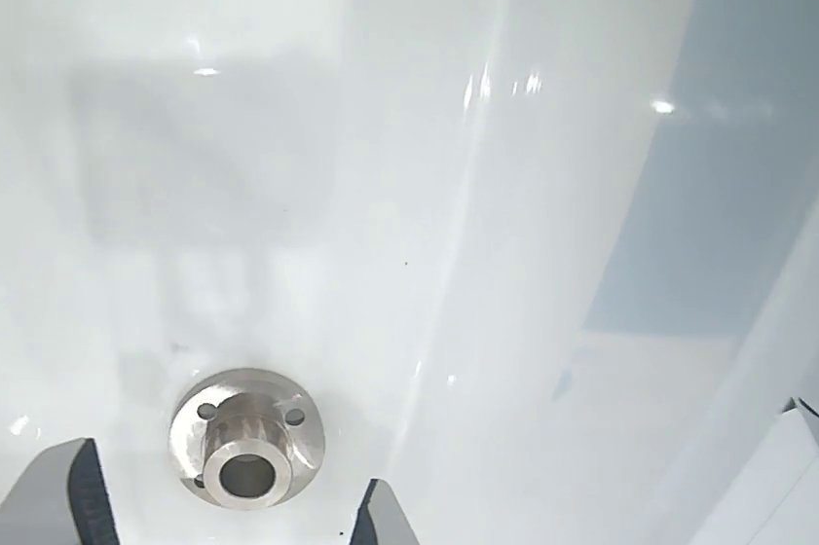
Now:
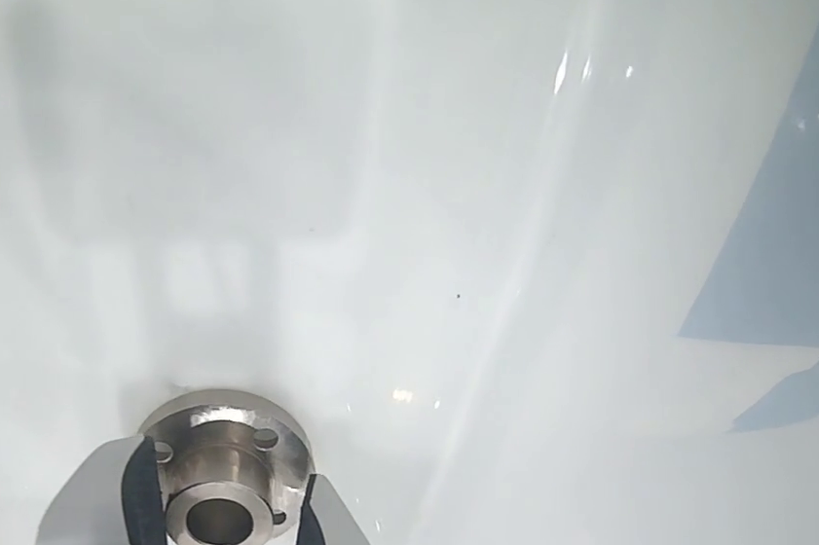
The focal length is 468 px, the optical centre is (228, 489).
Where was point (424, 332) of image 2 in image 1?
[383, 301]
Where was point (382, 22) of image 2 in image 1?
[335, 55]
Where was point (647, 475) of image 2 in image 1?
[589, 430]
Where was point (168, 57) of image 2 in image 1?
[174, 84]
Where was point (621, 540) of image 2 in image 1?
[575, 494]
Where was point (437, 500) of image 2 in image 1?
[406, 454]
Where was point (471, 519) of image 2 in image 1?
[437, 472]
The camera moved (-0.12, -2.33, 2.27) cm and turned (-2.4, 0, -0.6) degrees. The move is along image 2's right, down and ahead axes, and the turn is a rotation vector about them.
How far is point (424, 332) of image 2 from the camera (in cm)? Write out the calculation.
Match in image 1: (383, 301)
Lens distortion: small
With the camera's turn undone = (383, 301) rotated by (2.4, 0, 0.6) degrees = (388, 280)
Parallax in y = 280 − 332 = -52 px
Pixels from centre = 280 − 489 = -209 px
Depth = (focal length × move down − pixels from centre × move ahead) ÷ parallax = (468 × (-2.33) − (-209) × 2.27) ÷ (-52) = (-1090.44 − (-474.43)) ÷ (-52) = -616.01 ÷ (-52) = 11.8 cm
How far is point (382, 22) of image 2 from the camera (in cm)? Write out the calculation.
Match in image 1: (335, 55)
Lens distortion: too large to triangulate
Depth by eye ≈ 7.9 cm
